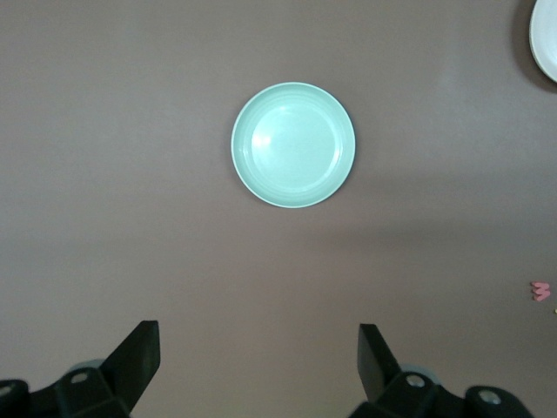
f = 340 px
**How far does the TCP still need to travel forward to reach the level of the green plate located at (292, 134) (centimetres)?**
41.2 centimetres forward.

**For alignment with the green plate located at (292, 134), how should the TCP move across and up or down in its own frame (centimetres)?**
It's 2.9 centimetres to the right and 15.6 centimetres up in the gripper's frame.

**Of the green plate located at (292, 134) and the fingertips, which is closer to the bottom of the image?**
The fingertips are closer to the bottom edge than the green plate located at (292, 134).

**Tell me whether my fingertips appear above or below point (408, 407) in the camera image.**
In the camera image, the fingertips are above point (408, 407).

